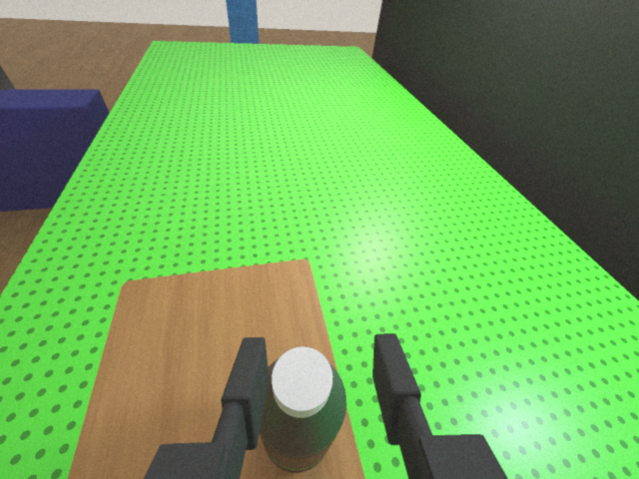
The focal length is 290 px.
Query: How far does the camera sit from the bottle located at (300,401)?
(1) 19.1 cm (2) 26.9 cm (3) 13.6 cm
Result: (3)
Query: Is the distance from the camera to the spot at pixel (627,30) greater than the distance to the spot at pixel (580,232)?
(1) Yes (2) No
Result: (2)
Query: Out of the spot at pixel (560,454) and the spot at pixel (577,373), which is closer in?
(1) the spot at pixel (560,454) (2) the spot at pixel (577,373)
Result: (1)
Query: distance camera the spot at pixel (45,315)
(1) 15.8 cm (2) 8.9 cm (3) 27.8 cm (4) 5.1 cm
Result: (3)
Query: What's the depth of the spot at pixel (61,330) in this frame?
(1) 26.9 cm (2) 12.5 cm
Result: (1)
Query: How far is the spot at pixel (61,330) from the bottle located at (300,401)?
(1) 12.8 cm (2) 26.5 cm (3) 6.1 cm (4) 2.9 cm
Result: (2)
